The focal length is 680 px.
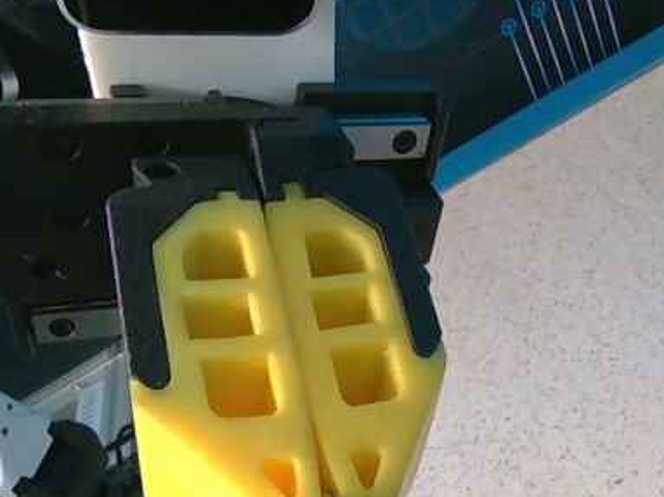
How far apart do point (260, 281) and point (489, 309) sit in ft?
1.64

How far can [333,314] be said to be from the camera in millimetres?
114

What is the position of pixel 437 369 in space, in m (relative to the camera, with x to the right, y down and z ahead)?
(0.017, 0.020, 0.109)

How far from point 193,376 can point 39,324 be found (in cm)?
7.0

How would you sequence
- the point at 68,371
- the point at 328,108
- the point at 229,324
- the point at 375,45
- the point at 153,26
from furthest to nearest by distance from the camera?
1. the point at 68,371
2. the point at 375,45
3. the point at 328,108
4. the point at 153,26
5. the point at 229,324

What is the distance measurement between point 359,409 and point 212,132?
6.3 cm

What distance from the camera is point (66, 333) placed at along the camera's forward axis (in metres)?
0.16

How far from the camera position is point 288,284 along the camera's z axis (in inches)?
4.45

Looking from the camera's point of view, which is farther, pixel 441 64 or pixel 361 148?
pixel 441 64

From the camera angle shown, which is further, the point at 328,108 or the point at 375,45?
the point at 375,45

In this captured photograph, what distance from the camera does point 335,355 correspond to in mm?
108

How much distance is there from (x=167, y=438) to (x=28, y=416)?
0.46 metres

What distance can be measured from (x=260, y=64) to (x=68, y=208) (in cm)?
4.9

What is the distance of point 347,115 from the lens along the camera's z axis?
6.21 inches

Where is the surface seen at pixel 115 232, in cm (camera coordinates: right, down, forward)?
(-3.5, -0.2, 11.2)

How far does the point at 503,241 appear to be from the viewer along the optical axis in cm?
64.0

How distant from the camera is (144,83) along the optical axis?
144 mm

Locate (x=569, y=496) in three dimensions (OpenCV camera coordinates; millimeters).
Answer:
(155, 162, 427)

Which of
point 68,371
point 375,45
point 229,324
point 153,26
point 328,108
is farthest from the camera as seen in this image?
point 68,371

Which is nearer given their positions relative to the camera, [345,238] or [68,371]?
[345,238]

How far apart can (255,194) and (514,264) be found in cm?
51.8

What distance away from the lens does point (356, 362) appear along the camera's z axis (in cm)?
10.9

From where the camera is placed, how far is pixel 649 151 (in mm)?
633
